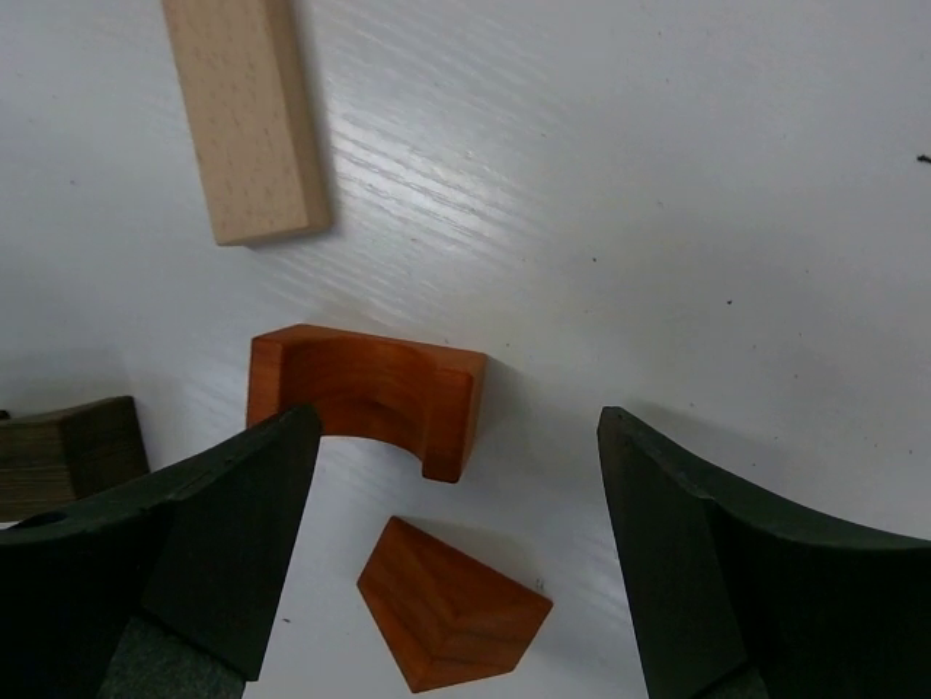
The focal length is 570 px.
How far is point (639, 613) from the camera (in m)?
0.112
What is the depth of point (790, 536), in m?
0.066
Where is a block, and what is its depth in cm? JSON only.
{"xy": [457, 622], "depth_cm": 15.4}
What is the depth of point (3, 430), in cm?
16.4
